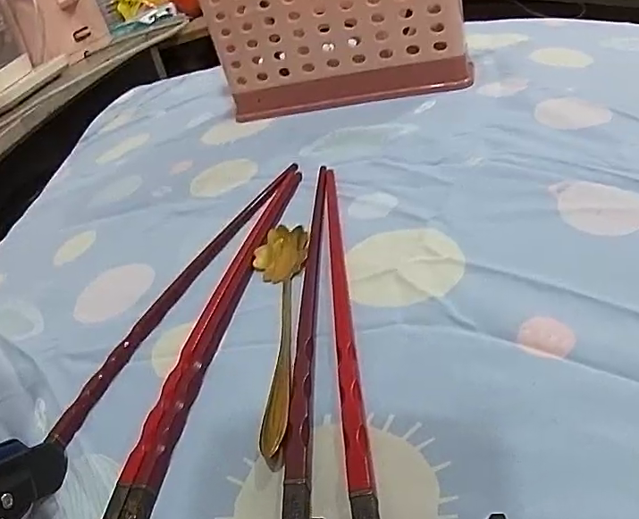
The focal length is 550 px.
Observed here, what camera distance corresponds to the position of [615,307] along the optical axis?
173 millimetres

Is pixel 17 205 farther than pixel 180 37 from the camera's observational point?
No

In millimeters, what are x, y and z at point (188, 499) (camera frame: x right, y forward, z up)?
(-44, 160, -73)

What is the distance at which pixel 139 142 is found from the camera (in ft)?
1.581

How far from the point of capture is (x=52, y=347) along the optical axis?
0.257 metres

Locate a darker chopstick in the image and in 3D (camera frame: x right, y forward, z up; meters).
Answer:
[304, 371], at (-0.005, 0.187, -0.038)

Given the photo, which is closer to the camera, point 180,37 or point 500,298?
point 500,298

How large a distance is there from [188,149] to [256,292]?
0.715ft

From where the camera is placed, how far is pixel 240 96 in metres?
0.428

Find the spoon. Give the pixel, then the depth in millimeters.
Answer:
(284, 255), 243 millimeters

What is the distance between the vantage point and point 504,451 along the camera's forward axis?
0.465 feet

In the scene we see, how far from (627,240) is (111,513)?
21.8 centimetres

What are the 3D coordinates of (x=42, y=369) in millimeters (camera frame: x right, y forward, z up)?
(-137, 245, -45)

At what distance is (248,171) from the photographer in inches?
13.54

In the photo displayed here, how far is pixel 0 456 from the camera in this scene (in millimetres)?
180

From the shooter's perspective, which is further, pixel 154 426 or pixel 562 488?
pixel 154 426

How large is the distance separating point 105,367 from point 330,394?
110 millimetres

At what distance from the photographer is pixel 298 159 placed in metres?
0.336

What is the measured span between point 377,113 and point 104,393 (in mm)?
247
